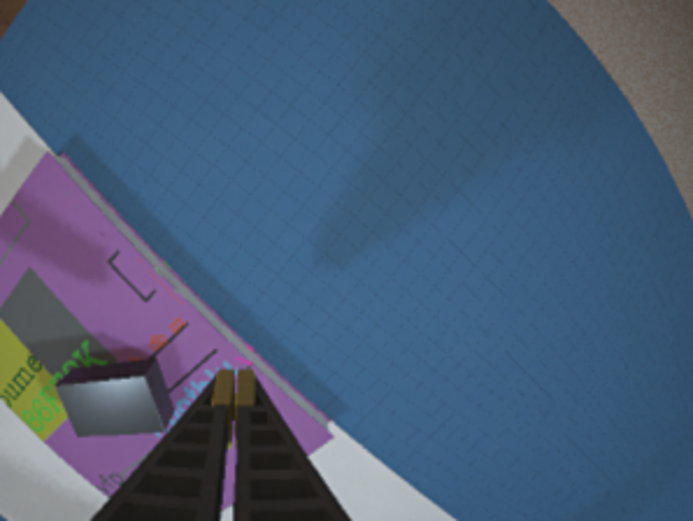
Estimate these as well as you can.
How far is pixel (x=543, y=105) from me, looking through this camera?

Roughly 20.1 cm.

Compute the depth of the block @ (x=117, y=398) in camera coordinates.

Roughly 15.3 cm.

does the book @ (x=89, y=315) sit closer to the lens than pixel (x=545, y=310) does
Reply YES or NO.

YES.

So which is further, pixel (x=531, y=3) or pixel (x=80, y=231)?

Pixel (x=531, y=3).

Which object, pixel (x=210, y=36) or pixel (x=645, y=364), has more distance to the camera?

Pixel (x=645, y=364).

